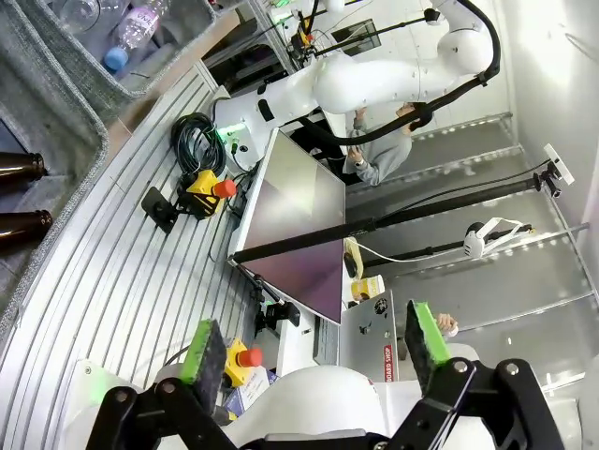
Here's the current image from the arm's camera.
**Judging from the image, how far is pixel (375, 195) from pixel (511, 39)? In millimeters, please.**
2103 mm

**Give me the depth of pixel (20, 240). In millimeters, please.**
217 mm

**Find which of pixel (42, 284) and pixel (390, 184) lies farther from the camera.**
Pixel (390, 184)

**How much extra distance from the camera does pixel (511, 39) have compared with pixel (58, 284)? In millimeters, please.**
1912 mm

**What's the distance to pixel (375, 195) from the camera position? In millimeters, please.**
3429 mm

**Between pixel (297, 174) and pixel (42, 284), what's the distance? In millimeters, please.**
830 mm

